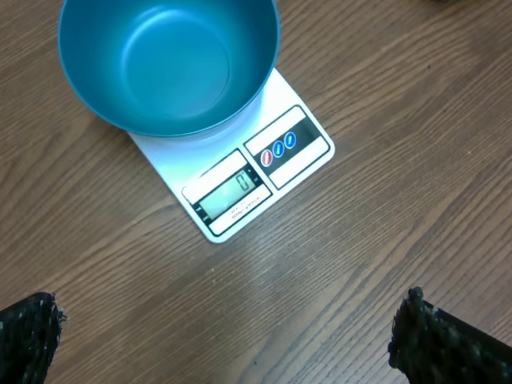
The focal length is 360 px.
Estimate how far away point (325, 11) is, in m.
0.386
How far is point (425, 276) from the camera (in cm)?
34.5
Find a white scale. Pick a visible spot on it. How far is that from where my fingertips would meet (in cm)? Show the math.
Where the fingertips would meet: pixel (229, 313), depth ≈ 9.5 cm
White scale: pixel (229, 167), depth ≈ 33.6 cm
Forward = object depth - fingertip depth = 33.6 - 9.5 = 24.1 cm
Right of the fingertips ≈ -0.2 cm
Down from the fingertips ≈ -5.3 cm
Total distance = √(forward² + right² + down²) = √(24.1² + (-0.2)² + (-5.3)²) = 24.7 cm
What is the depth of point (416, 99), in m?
0.372
